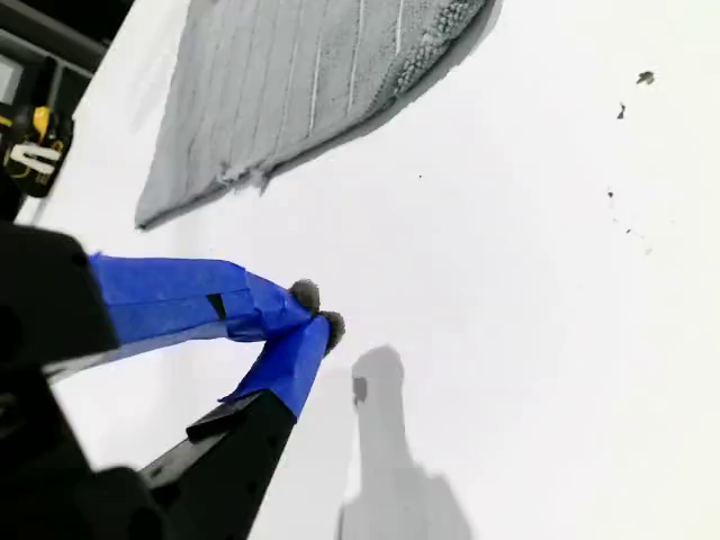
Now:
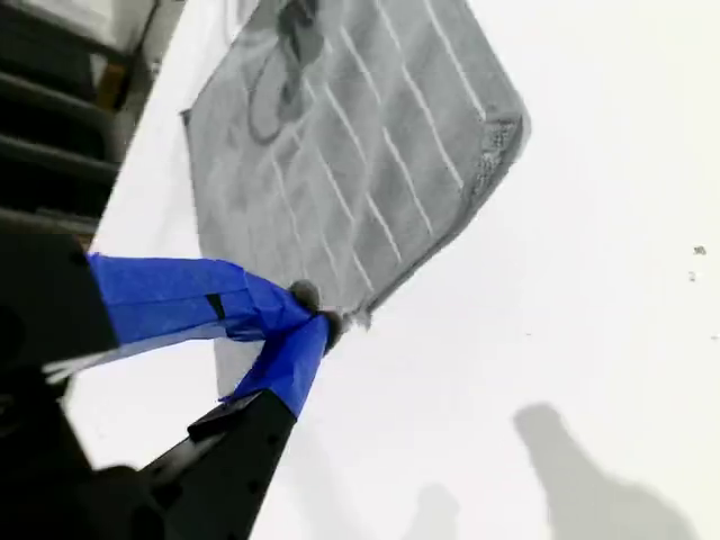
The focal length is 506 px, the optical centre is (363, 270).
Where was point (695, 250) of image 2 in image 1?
[640, 77]
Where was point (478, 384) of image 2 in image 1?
[356, 232]
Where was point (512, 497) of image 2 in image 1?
[347, 360]
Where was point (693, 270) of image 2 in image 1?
[628, 105]
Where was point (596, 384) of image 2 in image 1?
[470, 242]
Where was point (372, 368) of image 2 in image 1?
[268, 206]
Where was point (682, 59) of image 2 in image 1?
out of view
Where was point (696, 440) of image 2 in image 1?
[554, 322]
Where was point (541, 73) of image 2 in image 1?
out of view
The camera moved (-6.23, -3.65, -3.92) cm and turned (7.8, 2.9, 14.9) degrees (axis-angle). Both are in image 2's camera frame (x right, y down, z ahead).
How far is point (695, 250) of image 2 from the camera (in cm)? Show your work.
Match in image 1: (640, 77)
Lens distortion: small
Corrected for the turn = (640, 77) rotated by (-7.8, -2.9, -14.9) degrees = (550, 99)
Shift in y = 99 - 250 = -151 px
Pixels from centre = 99 - 270 = -171 px
Depth = (focal length * move down - pixels from centre * move ahead) / shift = (506 * (-3.65) - (-171) * (-3.92)) / (-151) = (-1846.9 - 670.32) / (-151) = -2517.22 / (-151) = 16.7 cm
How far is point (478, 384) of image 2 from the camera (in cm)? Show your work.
Match in image 1: (356, 232)
Lens distortion: small
Corrected for the turn = (356, 232) rotated by (-7.8, -2.9, -14.9) degrees = (330, 307)
Shift in x = 330 - 478 = -148 px
Pixels from centre = 330 - 363 = -33 px
Depth = (focal length * move right - pixels from centre * move ahead) / shift = (506 * (-6.23) - (-33) * (-3.92)) / (-148) = (-3152.38 - 129.36) / (-148) = -3281.74 / (-148) = 22.2 cm
